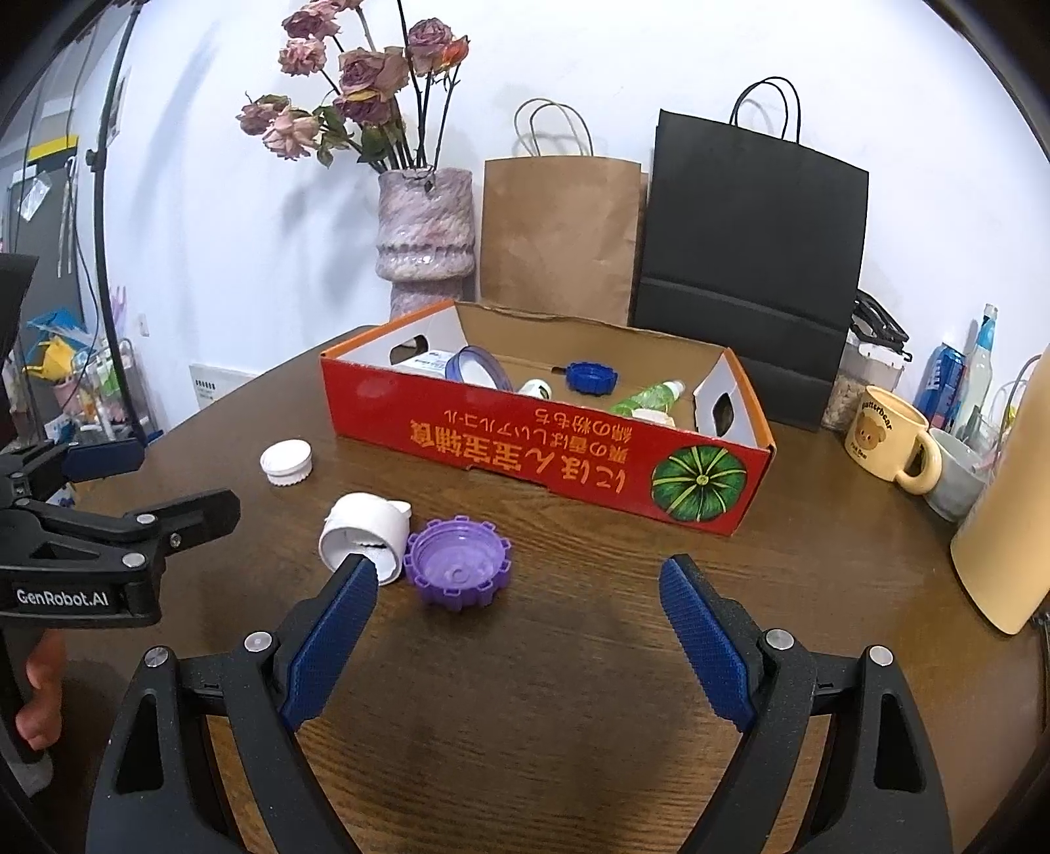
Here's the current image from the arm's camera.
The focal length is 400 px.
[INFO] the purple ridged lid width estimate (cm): 5.2
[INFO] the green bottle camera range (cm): 35.0
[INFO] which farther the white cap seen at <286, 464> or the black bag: black bag
